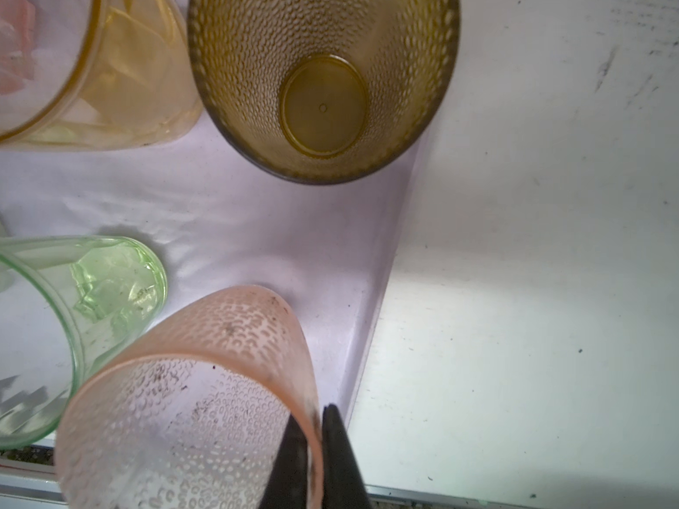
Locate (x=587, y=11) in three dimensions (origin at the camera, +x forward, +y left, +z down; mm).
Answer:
(154, -121, -112)

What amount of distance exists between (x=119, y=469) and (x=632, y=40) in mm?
281

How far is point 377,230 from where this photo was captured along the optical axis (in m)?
0.17

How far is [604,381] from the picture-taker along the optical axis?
0.645 feet

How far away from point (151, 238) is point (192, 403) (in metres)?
0.09

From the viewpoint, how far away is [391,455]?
0.20m

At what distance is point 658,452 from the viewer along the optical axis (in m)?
0.21

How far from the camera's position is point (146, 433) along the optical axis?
105 millimetres

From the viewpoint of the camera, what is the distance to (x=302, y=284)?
0.560 ft

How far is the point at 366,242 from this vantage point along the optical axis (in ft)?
0.55

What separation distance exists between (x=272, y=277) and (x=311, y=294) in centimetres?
2.4

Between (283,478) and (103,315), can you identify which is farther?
(103,315)

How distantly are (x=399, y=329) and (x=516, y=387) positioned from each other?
0.272 feet

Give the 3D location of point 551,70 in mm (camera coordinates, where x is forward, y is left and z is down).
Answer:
(158, -107, -88)

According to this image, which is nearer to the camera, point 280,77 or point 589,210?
point 280,77

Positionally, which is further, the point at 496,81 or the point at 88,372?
the point at 496,81

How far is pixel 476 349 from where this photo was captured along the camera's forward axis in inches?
7.41
